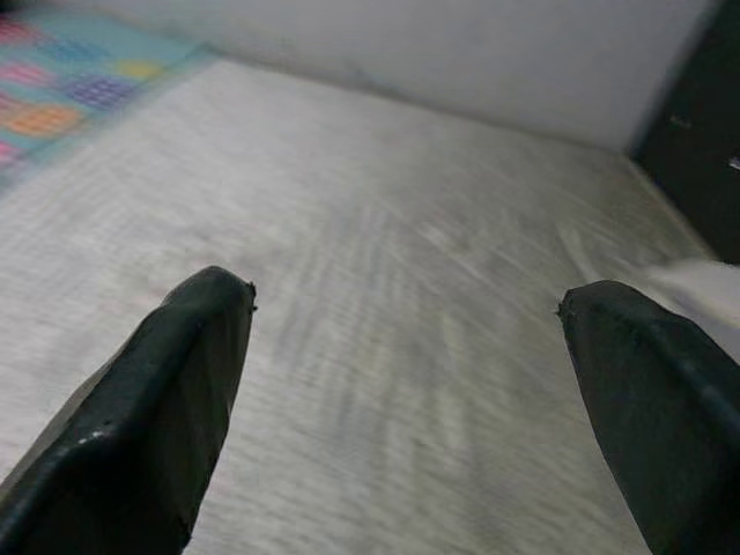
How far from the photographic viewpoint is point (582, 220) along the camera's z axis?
3.196 feet

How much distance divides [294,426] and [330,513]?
0.093 m

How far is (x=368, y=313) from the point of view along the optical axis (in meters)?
0.626

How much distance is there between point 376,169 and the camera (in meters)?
0.963

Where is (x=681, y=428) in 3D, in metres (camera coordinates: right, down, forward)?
(0.044, 0.022, 0.067)

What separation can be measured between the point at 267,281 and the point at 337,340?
13.3 cm

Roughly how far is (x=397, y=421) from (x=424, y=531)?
112 millimetres

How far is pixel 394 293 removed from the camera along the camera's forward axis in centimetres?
66.8

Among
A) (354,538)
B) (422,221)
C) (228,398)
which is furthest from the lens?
(422,221)

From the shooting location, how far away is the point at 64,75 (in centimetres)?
100.8

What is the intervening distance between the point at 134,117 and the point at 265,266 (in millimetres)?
515

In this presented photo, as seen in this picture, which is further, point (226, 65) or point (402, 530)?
point (226, 65)

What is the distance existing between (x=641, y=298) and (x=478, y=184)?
3.135 feet

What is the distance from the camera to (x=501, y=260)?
2.593 ft

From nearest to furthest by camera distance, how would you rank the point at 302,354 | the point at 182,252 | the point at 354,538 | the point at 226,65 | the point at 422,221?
1. the point at 354,538
2. the point at 302,354
3. the point at 182,252
4. the point at 422,221
5. the point at 226,65

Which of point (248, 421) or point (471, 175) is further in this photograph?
point (471, 175)

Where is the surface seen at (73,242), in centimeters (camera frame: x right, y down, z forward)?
(-38.9, -4.0, 62.4)

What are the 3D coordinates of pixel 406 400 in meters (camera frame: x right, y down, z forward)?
(0.043, 0.143, 0.530)

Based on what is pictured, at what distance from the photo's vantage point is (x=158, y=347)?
0.067m

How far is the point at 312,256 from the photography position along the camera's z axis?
698mm

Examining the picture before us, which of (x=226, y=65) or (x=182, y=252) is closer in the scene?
(x=182, y=252)

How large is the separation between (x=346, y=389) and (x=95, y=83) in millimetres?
906

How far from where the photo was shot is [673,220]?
1.058m
